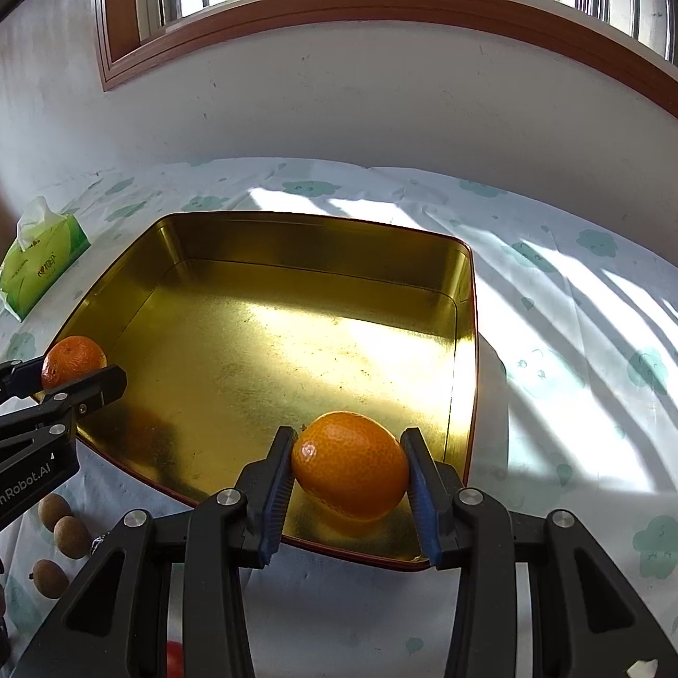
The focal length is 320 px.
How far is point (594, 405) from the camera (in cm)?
16.5
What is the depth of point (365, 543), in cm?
12.8
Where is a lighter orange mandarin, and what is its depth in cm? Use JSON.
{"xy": [350, 464], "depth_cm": 9.3}
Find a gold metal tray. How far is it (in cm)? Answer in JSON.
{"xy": [298, 234], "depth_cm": 21.0}
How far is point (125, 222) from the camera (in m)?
0.315
